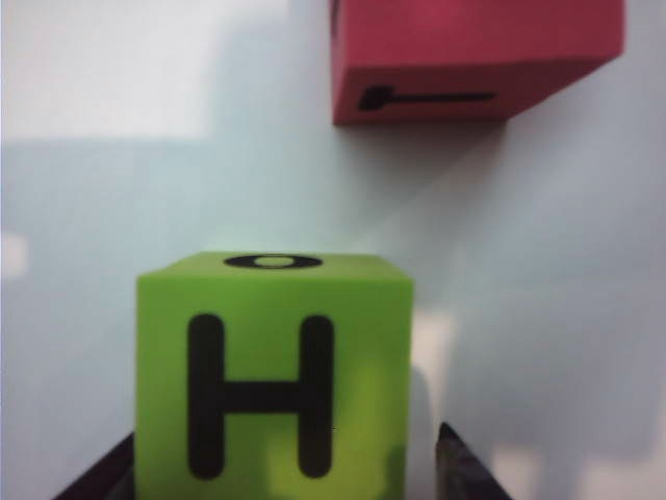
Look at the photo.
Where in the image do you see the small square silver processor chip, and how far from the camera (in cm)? Small square silver processor chip not visible
how far away is the pinkish-red block near (x=472, y=56) from the camera in this shot
Give it in cm. Digits only. 8.2
Camera distance of point (x=449, y=434) (cm)? Digits only. 9.3
